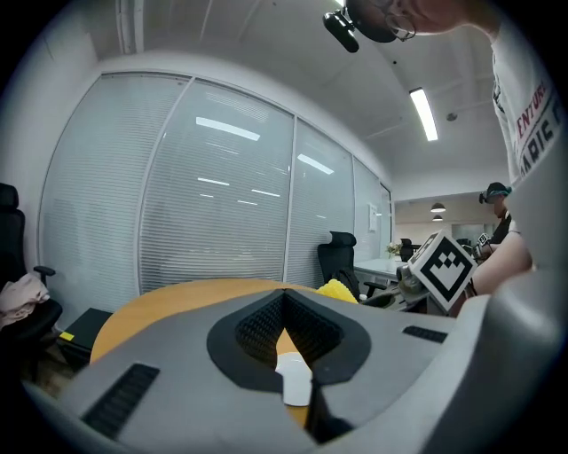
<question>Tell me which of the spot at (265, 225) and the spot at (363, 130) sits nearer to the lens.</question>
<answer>The spot at (265, 225).</answer>
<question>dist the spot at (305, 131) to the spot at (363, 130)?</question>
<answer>Approx. 1.84 metres.</answer>
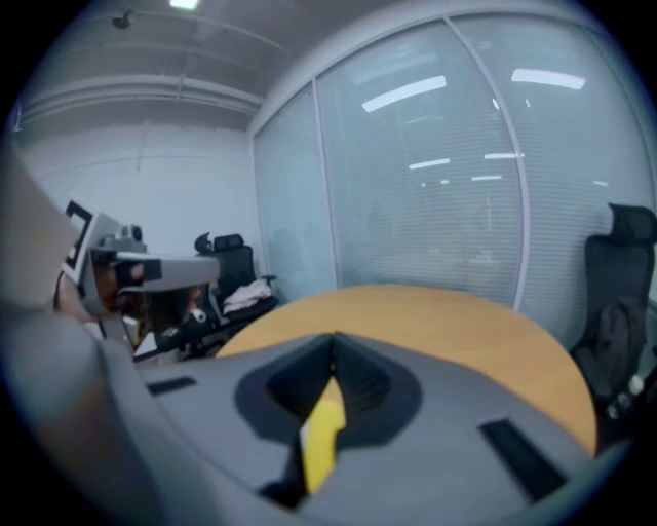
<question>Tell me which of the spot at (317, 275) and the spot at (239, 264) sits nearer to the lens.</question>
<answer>The spot at (317, 275).</answer>
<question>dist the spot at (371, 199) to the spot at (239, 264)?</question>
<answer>Approx. 1.54 metres.</answer>
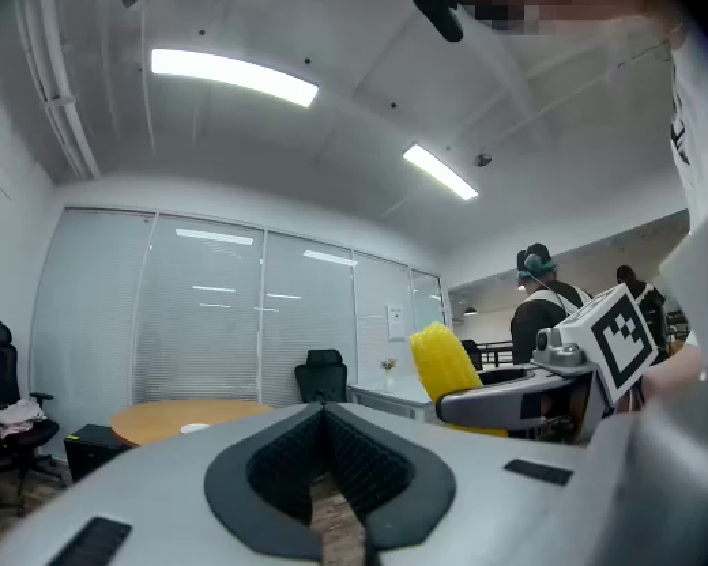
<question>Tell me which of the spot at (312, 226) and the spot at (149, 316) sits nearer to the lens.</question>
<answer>The spot at (149, 316).</answer>
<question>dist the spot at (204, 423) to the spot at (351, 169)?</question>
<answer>Approx. 3.26 metres.</answer>
